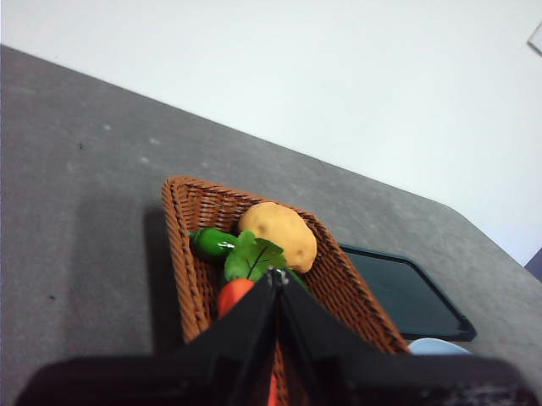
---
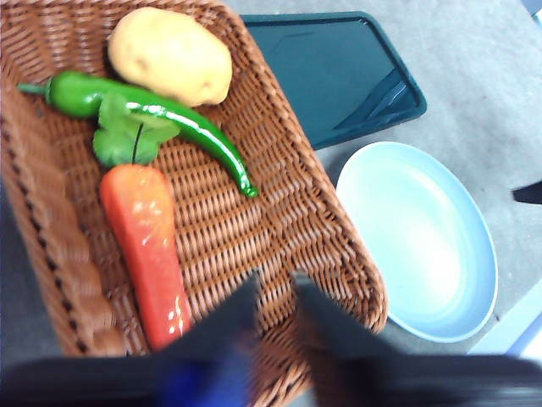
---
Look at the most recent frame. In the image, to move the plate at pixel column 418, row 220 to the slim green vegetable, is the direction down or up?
Up
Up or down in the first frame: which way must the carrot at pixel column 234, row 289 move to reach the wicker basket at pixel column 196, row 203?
Up
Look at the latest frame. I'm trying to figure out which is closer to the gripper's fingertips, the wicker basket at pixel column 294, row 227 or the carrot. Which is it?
The carrot
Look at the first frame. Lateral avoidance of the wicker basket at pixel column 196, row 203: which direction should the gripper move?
Right
